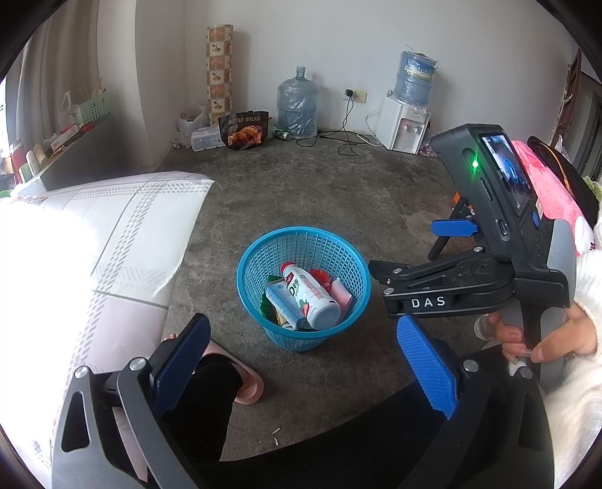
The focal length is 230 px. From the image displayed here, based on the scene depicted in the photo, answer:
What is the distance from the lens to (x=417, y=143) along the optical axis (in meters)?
1.38

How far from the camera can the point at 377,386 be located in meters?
0.51

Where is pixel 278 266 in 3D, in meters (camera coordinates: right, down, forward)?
(-0.060, 0.029, 0.581)

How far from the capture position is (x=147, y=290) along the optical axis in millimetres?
99

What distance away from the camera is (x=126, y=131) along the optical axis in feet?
2.92

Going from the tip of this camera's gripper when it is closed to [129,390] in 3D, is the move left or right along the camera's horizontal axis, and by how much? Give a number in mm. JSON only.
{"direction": "left", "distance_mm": 54}

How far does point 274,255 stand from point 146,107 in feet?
3.84

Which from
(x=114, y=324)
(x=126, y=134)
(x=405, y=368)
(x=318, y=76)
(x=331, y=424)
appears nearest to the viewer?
(x=114, y=324)

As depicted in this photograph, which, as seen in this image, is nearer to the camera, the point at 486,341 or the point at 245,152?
the point at 486,341

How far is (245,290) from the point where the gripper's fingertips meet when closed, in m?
0.32

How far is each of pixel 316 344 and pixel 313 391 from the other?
12.4 centimetres

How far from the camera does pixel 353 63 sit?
1.18m

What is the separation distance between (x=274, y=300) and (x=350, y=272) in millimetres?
191

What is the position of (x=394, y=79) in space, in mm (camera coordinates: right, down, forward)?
(673, -1276, 1238)

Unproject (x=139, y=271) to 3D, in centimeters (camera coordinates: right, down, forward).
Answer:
(-8.9, 0.9, 10.5)

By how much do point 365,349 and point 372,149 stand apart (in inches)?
51.29

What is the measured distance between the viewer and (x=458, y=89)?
1177 mm

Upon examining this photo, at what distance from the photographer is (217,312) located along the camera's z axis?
2.023 ft

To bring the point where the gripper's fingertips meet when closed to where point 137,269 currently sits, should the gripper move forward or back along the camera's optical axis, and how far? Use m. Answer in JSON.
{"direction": "back", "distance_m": 0.025}

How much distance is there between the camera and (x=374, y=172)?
47.44 inches

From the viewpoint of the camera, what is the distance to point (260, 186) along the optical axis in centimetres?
102.2

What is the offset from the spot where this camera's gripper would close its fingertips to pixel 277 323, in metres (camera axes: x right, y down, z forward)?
(-0.058, 0.127, 0.400)

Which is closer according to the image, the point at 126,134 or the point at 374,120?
the point at 126,134

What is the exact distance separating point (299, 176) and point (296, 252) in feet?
2.12

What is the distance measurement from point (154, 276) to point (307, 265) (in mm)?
505

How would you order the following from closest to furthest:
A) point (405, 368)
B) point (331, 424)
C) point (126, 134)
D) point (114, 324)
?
1. point (114, 324)
2. point (331, 424)
3. point (405, 368)
4. point (126, 134)

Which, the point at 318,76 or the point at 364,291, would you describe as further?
the point at 318,76
